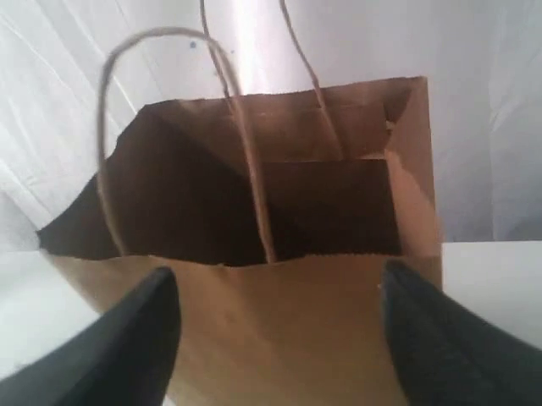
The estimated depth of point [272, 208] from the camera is 14 inches.
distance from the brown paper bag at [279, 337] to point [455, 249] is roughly 13 inches
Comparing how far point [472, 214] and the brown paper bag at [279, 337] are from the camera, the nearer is the brown paper bag at [279, 337].
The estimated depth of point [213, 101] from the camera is 12 inches.
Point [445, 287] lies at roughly 17 inches from the camera.
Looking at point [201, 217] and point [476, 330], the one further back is point [201, 217].
